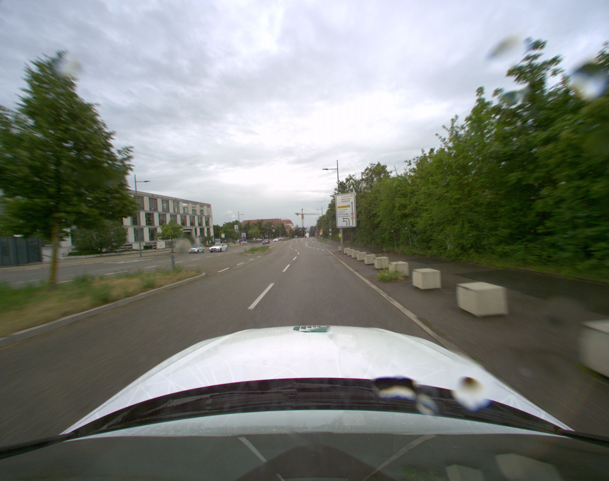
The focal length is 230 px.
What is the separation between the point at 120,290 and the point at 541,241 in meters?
13.7

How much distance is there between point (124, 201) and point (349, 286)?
26.2 feet

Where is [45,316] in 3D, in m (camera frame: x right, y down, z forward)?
(-4.94, 1.42, 4.27)

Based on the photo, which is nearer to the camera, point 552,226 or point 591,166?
point 591,166

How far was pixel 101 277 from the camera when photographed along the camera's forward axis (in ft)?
29.5

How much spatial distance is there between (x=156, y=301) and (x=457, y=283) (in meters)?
6.95

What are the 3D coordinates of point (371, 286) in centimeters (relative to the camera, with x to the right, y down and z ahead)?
(192, 143, 702)

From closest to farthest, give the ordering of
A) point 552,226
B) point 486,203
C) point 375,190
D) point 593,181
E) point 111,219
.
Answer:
point 593,181
point 552,226
point 111,219
point 486,203
point 375,190

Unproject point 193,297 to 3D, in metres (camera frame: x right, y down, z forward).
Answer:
(-3.09, 1.55, 6.14)

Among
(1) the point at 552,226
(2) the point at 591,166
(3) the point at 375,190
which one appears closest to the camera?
(2) the point at 591,166

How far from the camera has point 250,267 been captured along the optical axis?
12.4 m

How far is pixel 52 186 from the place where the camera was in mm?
6621

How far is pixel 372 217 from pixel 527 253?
48.8 ft

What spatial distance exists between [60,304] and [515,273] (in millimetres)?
12080

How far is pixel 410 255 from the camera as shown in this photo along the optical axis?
550 inches

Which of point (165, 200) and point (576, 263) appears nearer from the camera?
point (576, 263)

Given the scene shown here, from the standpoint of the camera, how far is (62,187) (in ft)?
22.0

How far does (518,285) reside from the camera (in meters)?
5.64

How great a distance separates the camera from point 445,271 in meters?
8.06

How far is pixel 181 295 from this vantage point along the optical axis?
6.47 meters

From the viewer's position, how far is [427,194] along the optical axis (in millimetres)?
13720

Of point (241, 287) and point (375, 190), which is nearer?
point (241, 287)

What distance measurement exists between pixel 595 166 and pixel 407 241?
38.3ft
